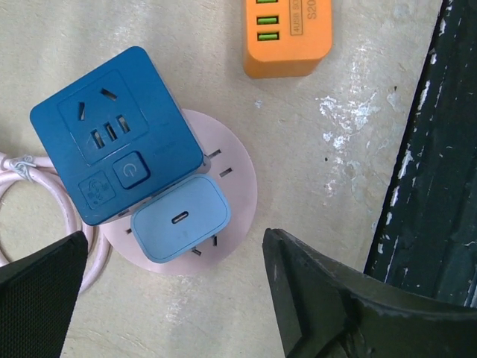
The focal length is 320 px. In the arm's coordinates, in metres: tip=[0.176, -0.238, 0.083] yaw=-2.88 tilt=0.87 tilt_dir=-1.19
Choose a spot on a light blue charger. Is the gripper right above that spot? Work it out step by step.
Light blue charger: at (184, 215)
Spot straight below the gripper: (180, 234)
Error right in the picture ~ 0.003 m
Error up in the picture ~ 0.008 m
Picture right, in the arm's axes = (cos(yaw), sin(yaw)) = (cos(-2.88), sin(-2.88)) = (-0.966, -0.259)
Picture up, in the arm's axes = (-sin(yaw), cos(yaw)) = (0.259, -0.966)
Move = error right * picture right + error up * picture up = 0.003 * (-0.966, -0.259) + 0.008 * (0.259, -0.966) = (-0.001, -0.009) m
Target = tip + move = (0.176, -0.238) + (-0.001, -0.009) = (0.175, -0.247) m
Length of the move = sqrt((-0.001)**2 + (-0.009)**2) = 0.009 m
Lined up (within 0.02 m)? 0.009 < 0.02, so yes
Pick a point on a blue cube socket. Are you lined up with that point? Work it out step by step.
Blue cube socket: at (114, 132)
Spot straight below the gripper: (180, 234)
Error right in the picture ~ -0.025 m
Error up in the picture ~ 0.044 m
Picture right, in the arm's axes = (cos(yaw), sin(yaw)) = (cos(-2.88), sin(-2.88)) = (-0.966, -0.259)
Picture up, in the arm's axes = (-sin(yaw), cos(yaw)) = (0.259, -0.966)
Move = error right * picture right + error up * picture up = -0.025 * (-0.966, -0.259) + 0.044 * (0.259, -0.966) = (0.036, -0.036) m
Target = tip + move = (0.176, -0.238) + (0.036, -0.036) = (0.212, -0.274) m
Length of the move = sqrt(0.036**2 + (-0.036)**2) = 0.051 m
Lined up (within 0.02 m)? 0.051 >= 0.02, so no
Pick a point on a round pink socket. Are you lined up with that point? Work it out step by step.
Round pink socket: at (232, 173)
Spot straight below the gripper: (180, 234)
Error right in the picture ~ 0.024 m
Error up in the picture ~ 0.030 m
Picture right, in the arm's axes = (cos(yaw), sin(yaw)) = (cos(-2.88), sin(-2.88)) = (-0.966, -0.259)
Picture up, in the arm's axes = (-sin(yaw), cos(yaw)) = (0.259, -0.966)
Move = error right * picture right + error up * picture up = 0.024 * (-0.966, -0.259) + 0.030 * (0.259, -0.966) = (-0.015, -0.035) m
Target = tip + move = (0.176, -0.238) + (-0.015, -0.035) = (0.161, -0.273) m
Length of the move = sqrt((-0.015)**2 + (-0.035)**2) = 0.038 m
Lined up (within 0.02 m)? 0.038 >= 0.02, so no
